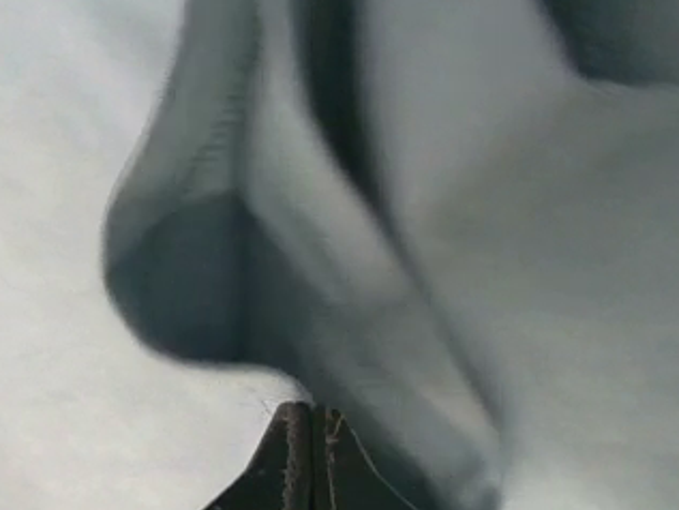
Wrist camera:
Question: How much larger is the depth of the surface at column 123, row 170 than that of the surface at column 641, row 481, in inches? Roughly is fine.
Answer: 2

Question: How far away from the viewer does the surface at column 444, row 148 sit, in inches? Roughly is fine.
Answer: 6

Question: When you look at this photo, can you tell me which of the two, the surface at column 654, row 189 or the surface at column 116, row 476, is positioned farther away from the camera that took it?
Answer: surface at column 116, row 476

